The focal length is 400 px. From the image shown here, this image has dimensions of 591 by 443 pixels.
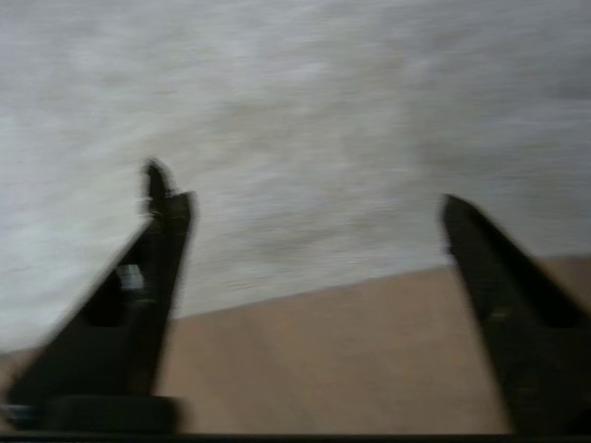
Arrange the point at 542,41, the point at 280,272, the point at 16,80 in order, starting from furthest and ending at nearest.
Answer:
1. the point at 280,272
2. the point at 16,80
3. the point at 542,41

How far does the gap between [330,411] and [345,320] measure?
189 millimetres

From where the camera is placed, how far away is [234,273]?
0.418 m

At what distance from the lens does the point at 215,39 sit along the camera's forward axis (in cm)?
28.9

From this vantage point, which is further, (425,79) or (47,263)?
(47,263)

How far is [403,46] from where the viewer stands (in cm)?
28.0

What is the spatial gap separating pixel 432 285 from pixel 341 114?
206mm

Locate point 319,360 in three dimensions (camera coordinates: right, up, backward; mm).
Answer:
(30, -174, -497)

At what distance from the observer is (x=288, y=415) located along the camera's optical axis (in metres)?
0.576

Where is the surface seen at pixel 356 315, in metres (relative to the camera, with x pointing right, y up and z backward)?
(0.067, -0.105, -0.445)

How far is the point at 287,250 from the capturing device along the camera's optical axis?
393mm

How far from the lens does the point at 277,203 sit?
36.3cm

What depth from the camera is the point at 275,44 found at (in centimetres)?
28.7

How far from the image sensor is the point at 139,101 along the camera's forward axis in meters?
0.320

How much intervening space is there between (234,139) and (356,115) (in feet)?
0.331

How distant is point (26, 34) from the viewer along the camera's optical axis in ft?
0.977

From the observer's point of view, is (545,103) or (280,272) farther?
(280,272)

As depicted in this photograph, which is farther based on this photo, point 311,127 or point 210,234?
point 210,234

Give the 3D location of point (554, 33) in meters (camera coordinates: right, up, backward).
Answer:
(0.170, 0.124, -0.267)

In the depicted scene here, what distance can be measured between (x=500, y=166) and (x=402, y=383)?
312 millimetres

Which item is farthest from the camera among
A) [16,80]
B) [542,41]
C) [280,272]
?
[280,272]

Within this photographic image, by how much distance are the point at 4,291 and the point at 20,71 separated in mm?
283

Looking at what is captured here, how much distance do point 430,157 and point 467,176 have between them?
1.42 inches
